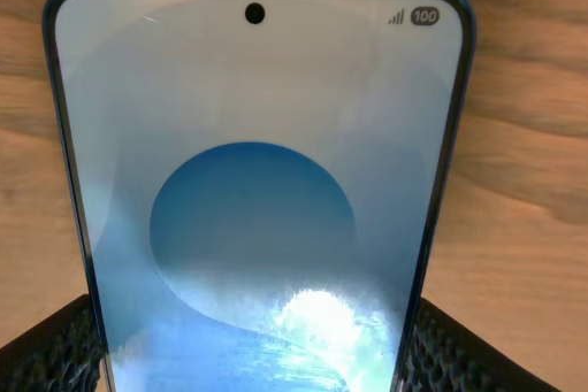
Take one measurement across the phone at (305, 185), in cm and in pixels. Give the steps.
True size ≈ 7.8 cm
Endpoints: (70, 185), (443, 185)
Size in the image = 443 - 70 = 373 px
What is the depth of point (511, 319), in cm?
11.4
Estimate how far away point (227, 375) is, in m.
0.10
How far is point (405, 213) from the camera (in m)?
0.08
